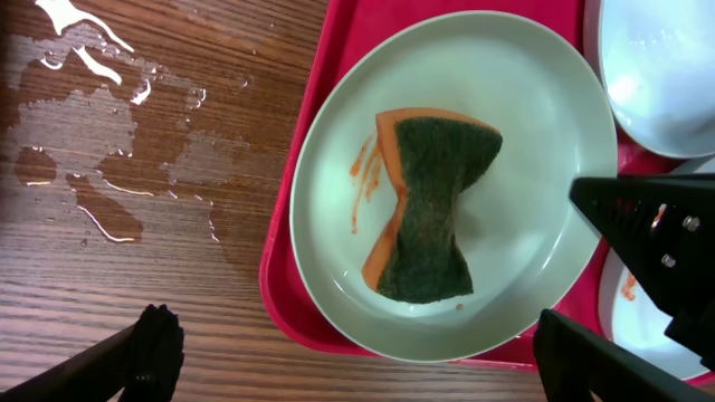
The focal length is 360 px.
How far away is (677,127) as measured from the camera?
0.745ft

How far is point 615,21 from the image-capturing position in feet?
0.646

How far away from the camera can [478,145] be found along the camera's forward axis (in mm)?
159

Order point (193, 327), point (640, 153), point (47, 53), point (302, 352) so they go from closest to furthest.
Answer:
point (47, 53), point (193, 327), point (302, 352), point (640, 153)

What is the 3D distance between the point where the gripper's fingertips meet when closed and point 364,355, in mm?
141

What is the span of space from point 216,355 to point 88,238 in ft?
0.288

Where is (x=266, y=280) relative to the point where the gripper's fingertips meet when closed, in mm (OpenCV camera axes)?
(-42, 3, 76)

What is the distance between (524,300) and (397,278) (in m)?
0.104

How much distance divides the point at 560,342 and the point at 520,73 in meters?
0.153

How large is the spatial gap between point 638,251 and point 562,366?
0.141m

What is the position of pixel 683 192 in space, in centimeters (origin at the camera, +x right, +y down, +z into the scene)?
(14.8, -0.4, 16.4)

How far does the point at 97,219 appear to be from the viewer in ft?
0.536

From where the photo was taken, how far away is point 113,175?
0.526ft

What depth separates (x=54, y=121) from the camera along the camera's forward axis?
14.9 centimetres

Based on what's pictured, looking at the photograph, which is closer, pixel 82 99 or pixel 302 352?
pixel 82 99

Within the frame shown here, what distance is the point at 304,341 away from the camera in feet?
0.621

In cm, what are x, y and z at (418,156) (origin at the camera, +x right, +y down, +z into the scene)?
(2.5, -1.9, 15.5)

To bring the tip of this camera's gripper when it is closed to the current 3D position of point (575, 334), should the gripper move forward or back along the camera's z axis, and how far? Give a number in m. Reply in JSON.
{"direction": "back", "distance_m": 0.017}

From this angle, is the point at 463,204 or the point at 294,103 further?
the point at 463,204

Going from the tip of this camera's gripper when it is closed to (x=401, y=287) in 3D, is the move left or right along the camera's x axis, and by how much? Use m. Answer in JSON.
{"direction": "right", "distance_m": 0.021}

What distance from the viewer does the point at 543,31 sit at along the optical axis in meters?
0.171

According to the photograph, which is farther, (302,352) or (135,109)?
(302,352)

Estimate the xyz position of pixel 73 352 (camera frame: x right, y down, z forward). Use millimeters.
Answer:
(-141, 74, 177)

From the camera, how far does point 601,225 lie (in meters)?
0.206

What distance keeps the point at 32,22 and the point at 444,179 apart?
0.174 meters

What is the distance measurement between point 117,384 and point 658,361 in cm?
37.0

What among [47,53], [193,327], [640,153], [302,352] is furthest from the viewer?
[640,153]
